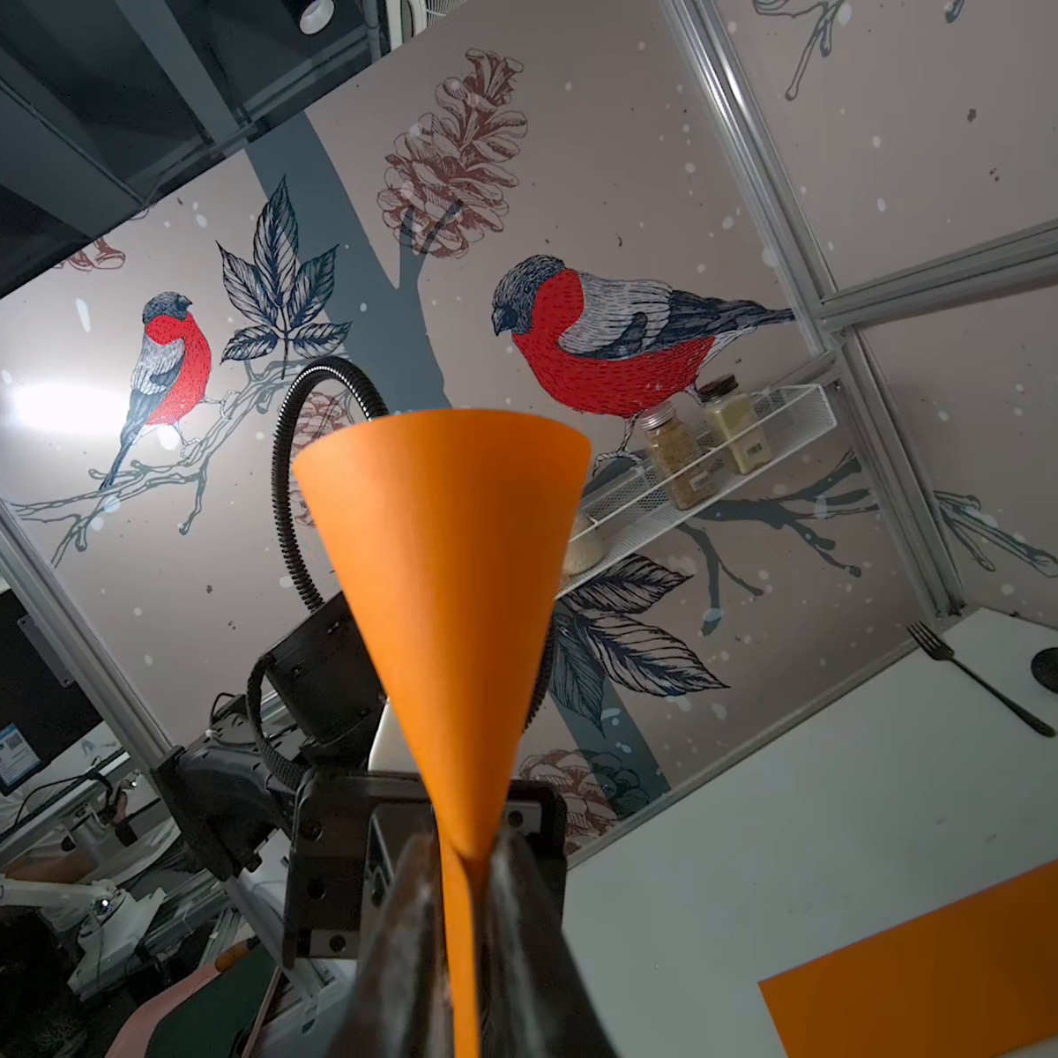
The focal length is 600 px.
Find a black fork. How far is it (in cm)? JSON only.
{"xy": [926, 637], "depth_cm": 76.9}
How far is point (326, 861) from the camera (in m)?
0.206
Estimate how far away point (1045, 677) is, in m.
0.622
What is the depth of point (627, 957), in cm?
63.0
